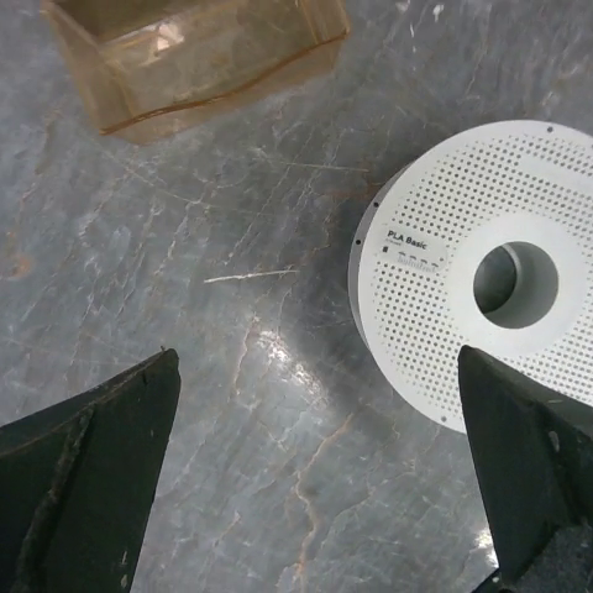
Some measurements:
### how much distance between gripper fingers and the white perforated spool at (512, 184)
204 mm

